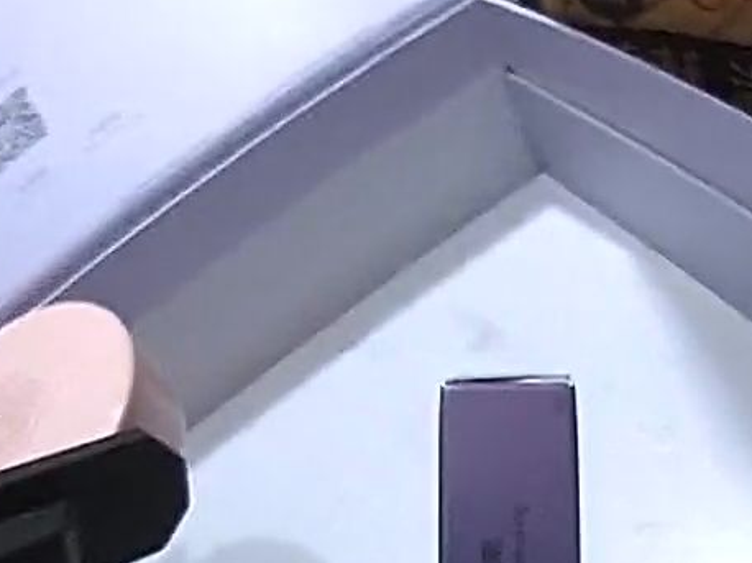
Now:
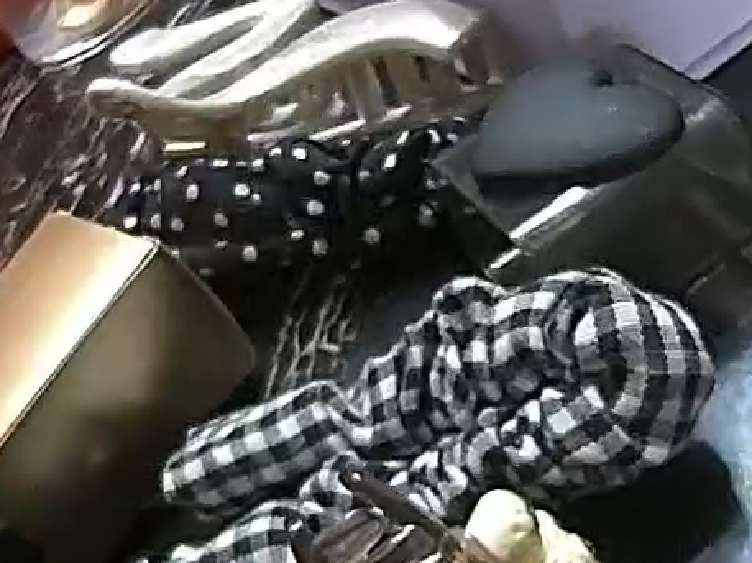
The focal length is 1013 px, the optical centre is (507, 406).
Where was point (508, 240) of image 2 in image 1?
out of view
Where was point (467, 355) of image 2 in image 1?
out of view
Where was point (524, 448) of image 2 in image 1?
out of view
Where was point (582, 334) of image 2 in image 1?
out of view
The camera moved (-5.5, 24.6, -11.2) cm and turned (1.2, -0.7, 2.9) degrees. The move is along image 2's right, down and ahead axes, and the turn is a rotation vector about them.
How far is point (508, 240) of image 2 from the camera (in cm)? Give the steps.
Match in image 1: out of view, so can't triangulate
Estimated depth ≈ 14.9 cm
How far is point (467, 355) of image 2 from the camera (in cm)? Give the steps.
Match in image 1: out of view, so can't triangulate
Estimated depth ≈ 14.2 cm
